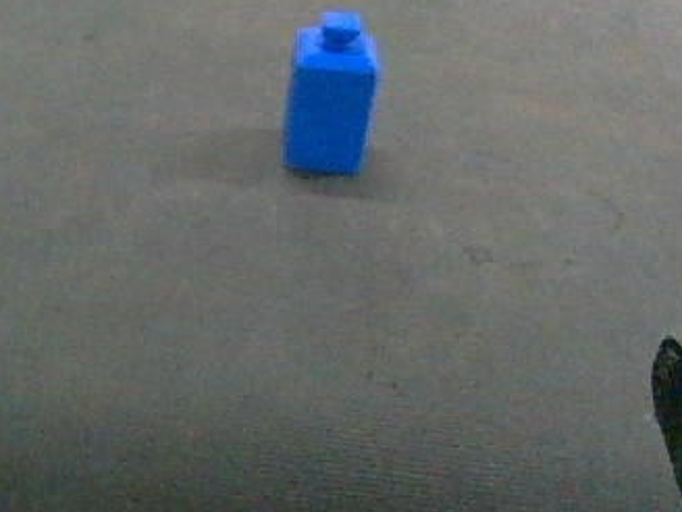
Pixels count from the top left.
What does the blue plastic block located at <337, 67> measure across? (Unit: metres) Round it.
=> 0.05 metres.
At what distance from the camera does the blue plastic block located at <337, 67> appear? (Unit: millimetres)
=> 460 millimetres.
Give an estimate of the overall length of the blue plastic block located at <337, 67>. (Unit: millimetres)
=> 93 millimetres.
